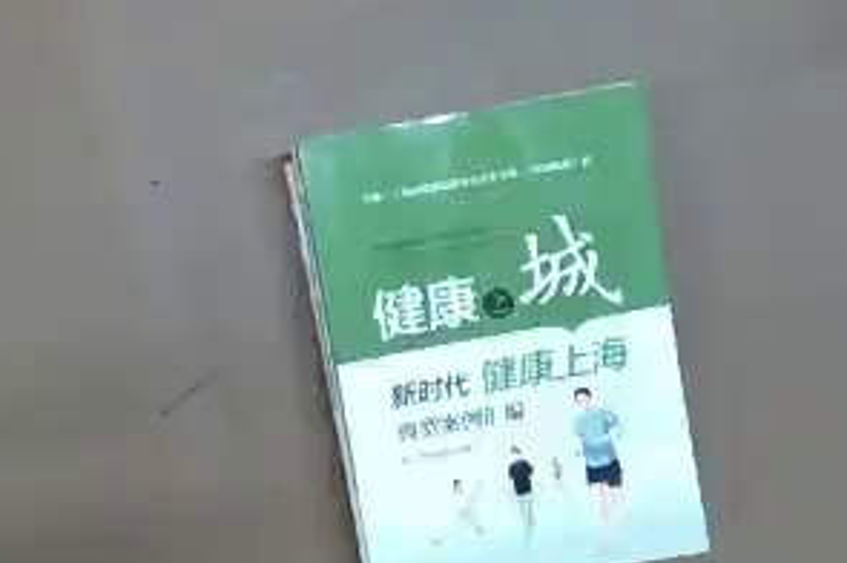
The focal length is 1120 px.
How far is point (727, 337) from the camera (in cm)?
60.3
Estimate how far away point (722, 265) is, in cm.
60.1
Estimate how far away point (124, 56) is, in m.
0.586
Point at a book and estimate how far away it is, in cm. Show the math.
Location: (483, 259)
Opposite edges: (330, 375), (669, 317)
Span in the image = √((669 - 330)² + (375 - 317)²) = 344 px
True span ≈ 17.4 cm
Distance from the camera = focal length × true span / span in the image = 1120 × 17.4 / 344 = 56.7 cm
